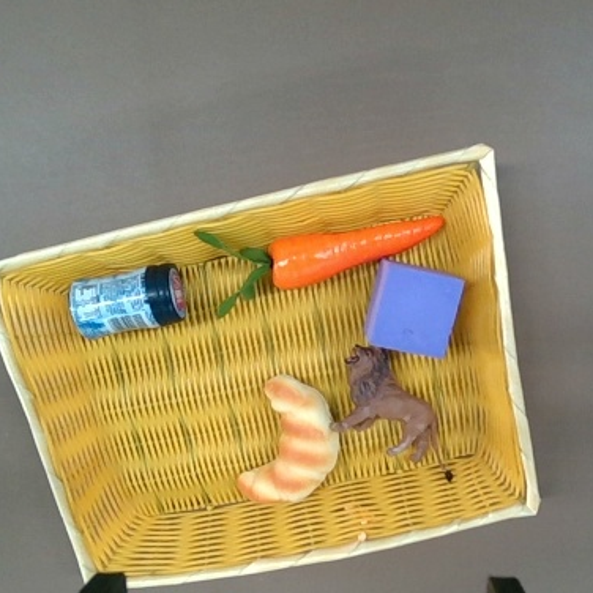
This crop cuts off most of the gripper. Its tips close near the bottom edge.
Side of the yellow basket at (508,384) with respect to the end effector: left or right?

Right.

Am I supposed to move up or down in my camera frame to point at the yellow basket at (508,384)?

Up.

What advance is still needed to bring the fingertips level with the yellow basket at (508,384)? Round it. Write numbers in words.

Thirty-one centimetres.

